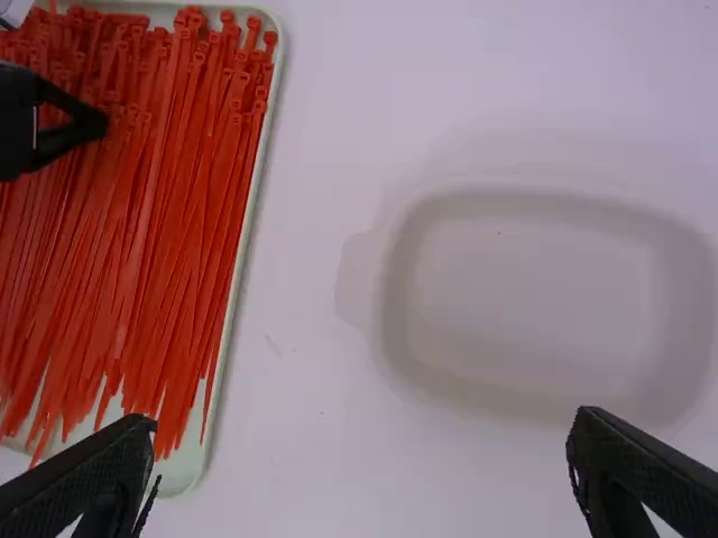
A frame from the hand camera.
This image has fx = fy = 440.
- From the camera, how far is the surface at (505,47)? A rough figure will do. Spell it out.
- thirty centimetres
- Depth reading at the surface at (117,455)? A rough figure will do. Spell it out.
- eight centimetres
- The surface at (117,378) is how far from the surface at (117,455)? A rough figure will do. Spell it out.
- thirty centimetres
